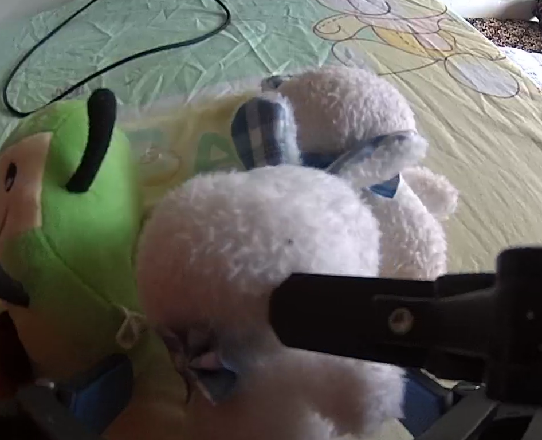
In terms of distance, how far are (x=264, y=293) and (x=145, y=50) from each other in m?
0.302

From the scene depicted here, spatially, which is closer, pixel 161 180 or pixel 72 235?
pixel 72 235

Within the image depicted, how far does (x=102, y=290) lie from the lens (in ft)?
0.478

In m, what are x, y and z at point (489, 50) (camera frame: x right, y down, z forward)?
(0.204, -0.162, 0.340)

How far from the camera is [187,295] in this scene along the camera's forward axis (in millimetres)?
105

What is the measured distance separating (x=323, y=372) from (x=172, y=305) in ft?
0.145

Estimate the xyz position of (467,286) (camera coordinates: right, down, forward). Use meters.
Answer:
(0.039, 0.012, 0.077)

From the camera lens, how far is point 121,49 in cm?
34.1

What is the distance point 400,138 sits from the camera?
0.544 feet

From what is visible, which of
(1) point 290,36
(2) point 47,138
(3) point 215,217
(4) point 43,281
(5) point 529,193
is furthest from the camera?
(1) point 290,36

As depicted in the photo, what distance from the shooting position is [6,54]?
1.196 feet

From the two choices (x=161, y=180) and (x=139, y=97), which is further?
(x=139, y=97)

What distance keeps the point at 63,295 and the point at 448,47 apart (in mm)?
357

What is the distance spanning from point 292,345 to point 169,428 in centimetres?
9.6

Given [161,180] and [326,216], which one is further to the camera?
[161,180]

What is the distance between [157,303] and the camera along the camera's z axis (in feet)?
0.355

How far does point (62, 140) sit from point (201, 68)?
0.179 meters

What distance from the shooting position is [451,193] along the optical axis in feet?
0.640

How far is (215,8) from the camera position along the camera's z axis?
381mm

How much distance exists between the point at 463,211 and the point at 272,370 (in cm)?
16.8

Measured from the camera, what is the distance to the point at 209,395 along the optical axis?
0.344 feet

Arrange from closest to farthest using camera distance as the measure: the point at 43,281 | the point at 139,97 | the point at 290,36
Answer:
the point at 43,281
the point at 139,97
the point at 290,36

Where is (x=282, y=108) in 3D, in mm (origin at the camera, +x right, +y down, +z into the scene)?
(5, -45, 170)
